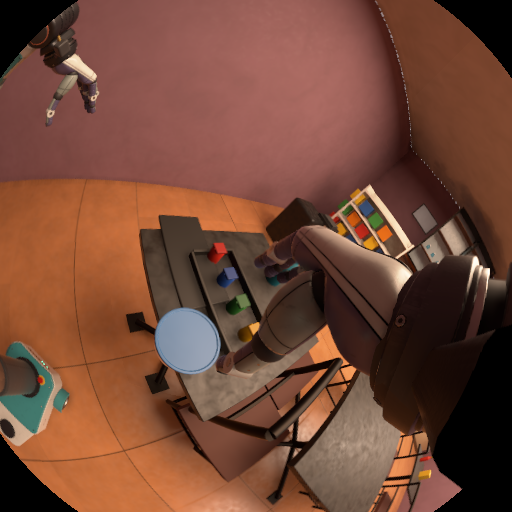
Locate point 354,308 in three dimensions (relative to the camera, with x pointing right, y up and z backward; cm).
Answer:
(3.3, -1.8, -5.5)

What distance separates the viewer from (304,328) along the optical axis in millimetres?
80

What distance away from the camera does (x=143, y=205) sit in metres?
1.492

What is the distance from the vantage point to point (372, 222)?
2.456 m

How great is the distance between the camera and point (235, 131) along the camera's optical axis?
160.2 cm

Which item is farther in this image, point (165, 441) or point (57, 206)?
point (57, 206)

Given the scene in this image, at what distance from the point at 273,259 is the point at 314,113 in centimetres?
234.8

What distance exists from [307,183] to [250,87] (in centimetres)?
200.8

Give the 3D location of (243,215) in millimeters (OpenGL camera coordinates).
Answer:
(-163, 528, -2405)

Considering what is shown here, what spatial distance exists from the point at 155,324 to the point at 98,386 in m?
0.577

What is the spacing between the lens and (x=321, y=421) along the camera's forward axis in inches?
49.70

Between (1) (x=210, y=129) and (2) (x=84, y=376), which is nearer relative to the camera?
(2) (x=84, y=376)

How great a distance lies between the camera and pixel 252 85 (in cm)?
118.4

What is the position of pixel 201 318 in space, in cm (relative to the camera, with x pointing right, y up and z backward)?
(-11.3, -12.9, -36.2)

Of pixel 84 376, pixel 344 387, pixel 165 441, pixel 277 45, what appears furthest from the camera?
pixel 344 387

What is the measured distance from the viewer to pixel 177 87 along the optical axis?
95.7 centimetres

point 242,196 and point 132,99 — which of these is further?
point 242,196

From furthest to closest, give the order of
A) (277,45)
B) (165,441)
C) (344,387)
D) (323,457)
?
(344,387)
(277,45)
(165,441)
(323,457)

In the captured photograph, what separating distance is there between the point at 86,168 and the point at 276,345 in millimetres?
2042

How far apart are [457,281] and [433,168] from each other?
17.152 feet

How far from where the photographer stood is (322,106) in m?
1.605

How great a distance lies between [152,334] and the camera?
100.1cm

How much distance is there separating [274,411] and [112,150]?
223.3 centimetres
